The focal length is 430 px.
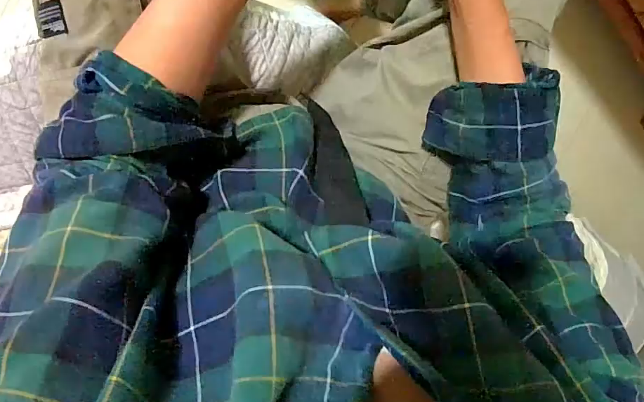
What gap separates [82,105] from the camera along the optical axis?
0.790ft

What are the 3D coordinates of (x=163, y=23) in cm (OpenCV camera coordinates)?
(-9.9, -10.9, 24.0)

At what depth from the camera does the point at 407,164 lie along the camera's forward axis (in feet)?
1.365

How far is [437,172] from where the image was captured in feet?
1.376

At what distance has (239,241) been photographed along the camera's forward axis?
25.4 centimetres

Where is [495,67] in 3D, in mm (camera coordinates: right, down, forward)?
(143, -105, 320)

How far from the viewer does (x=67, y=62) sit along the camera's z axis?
287 mm

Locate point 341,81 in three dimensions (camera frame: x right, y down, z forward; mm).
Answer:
(21, -130, 460)

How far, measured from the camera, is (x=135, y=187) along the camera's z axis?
236 mm

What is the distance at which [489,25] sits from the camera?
0.302 meters

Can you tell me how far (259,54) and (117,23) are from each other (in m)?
0.201

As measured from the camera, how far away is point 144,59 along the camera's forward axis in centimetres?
24.4

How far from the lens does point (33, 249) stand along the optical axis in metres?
0.194
